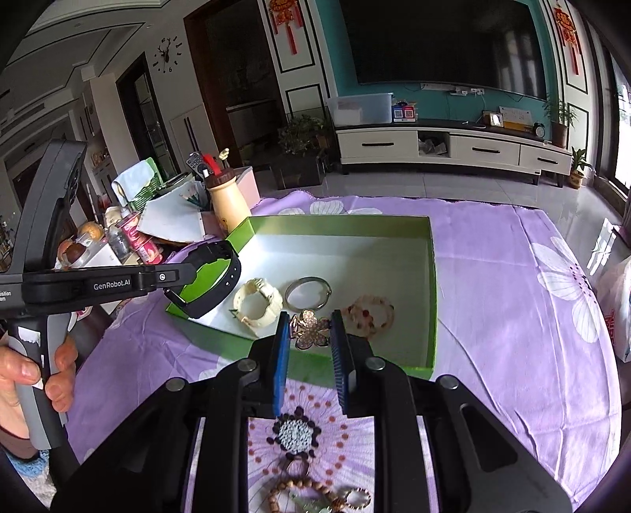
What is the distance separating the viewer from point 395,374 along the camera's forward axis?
0.072 m

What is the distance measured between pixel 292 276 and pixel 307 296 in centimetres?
5.0

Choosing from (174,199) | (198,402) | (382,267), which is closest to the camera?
(198,402)

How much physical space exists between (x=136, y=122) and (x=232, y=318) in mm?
4197

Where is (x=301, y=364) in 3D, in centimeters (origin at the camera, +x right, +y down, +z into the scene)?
(-0.9, 8.9, 18.7)

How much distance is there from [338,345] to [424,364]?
13.9 cm

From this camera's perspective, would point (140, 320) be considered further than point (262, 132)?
No

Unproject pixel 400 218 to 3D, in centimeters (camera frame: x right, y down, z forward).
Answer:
(11.4, -4.8, 29.5)

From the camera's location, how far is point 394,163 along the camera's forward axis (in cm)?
166.7

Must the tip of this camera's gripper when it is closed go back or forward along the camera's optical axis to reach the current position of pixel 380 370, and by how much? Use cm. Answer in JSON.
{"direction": "back", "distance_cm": 5.4}

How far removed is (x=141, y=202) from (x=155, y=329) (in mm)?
432

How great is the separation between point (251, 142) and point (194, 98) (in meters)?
1.105

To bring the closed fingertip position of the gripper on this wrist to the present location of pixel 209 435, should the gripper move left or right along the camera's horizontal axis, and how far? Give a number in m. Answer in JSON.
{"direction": "left", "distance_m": 0.028}

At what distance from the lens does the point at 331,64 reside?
5.036ft

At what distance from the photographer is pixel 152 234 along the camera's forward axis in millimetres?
390

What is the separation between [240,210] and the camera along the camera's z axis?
0.451 metres

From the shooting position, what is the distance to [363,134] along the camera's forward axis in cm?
159.1

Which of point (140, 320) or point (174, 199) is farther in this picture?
point (174, 199)

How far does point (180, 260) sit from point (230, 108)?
2.870 m

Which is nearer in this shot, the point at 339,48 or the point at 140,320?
the point at 140,320

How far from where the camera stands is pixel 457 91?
52.14 inches

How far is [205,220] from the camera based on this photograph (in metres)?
0.490

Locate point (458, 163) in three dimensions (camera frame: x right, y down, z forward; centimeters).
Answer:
(108.2, -68.9, 145.9)

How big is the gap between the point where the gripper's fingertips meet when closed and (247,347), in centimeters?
10.7

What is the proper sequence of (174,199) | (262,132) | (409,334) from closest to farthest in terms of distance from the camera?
1. (409,334)
2. (174,199)
3. (262,132)

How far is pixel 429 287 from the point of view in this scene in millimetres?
244

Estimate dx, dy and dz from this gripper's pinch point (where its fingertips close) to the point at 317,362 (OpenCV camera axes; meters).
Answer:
(0.003, 0.046, 0.046)
